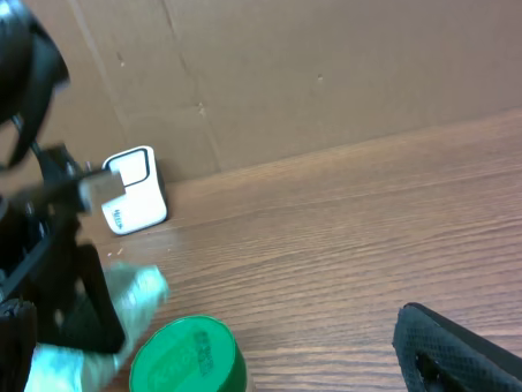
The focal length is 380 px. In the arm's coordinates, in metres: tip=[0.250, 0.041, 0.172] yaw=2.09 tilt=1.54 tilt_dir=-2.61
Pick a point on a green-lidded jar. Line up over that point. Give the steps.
Green-lidded jar: at (189, 361)
Spot straight below the gripper: below the picture
Gap right in the picture ≈ -0.051 m
Gap up in the picture ≈ 0.080 m
Picture right, in the arm's axes = (cos(yaw), sin(yaw)) = (cos(2.09), sin(2.09)) = (-0.496, 0.868)
Picture up, in the arm's axes = (-sin(yaw), cos(yaw)) = (-0.868, -0.496)
Move = gap right * picture right + gap up * picture up = -0.051 * (-0.496, 0.868) + 0.080 * (-0.868, -0.496) = (-0.044, -0.084) m
Goal = tip + move = (0.250, 0.041) + (-0.044, -0.084) = (0.206, -0.043) m
Distance to move = sqrt((-0.044)^2 + (-0.084)^2) = 0.095 m
Lined up already (within 0.02 m)? 0.095 >= 0.02, so no
